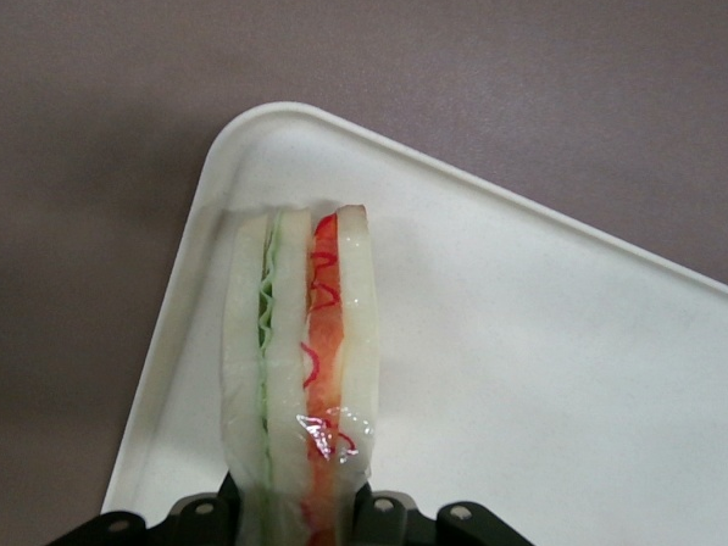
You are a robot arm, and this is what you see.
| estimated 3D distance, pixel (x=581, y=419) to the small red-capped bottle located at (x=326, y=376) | not visible |
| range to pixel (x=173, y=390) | 21.9 cm |
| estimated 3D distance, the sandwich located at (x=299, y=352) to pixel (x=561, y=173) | 14.1 cm |
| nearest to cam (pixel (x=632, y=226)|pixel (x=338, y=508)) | pixel (x=338, y=508) |
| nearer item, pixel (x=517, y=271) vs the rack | not in the image |
